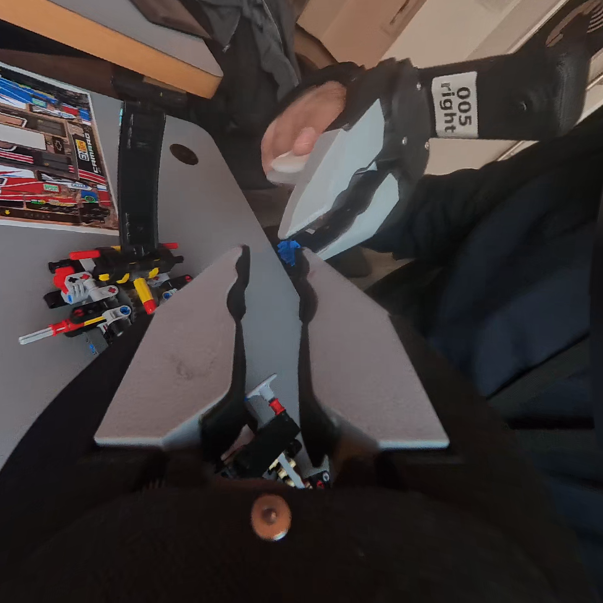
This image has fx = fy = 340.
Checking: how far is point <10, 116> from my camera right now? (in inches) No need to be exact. 10in
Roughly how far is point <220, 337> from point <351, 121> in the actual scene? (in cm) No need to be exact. 13cm
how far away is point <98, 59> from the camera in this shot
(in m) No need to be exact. 0.36m
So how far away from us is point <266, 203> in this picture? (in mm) 548mm
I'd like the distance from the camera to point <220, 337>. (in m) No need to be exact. 0.09m
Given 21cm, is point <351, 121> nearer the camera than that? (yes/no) yes
